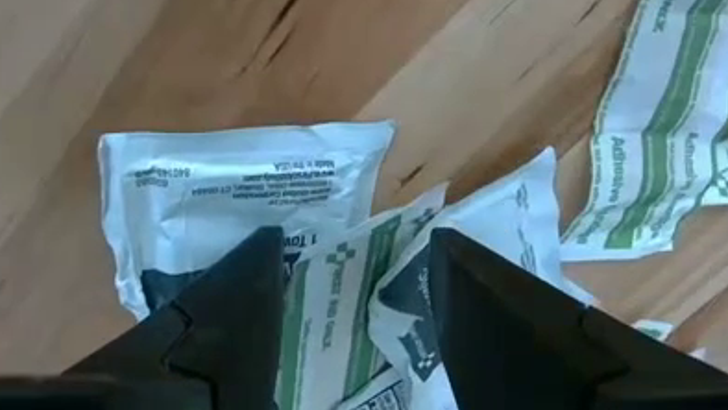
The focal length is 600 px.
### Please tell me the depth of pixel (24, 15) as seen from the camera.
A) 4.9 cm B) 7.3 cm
B

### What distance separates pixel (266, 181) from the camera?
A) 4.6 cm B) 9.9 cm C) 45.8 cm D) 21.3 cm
B

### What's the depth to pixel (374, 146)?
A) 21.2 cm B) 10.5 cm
B

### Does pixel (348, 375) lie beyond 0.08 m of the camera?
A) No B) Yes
B

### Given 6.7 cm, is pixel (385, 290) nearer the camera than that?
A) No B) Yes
A

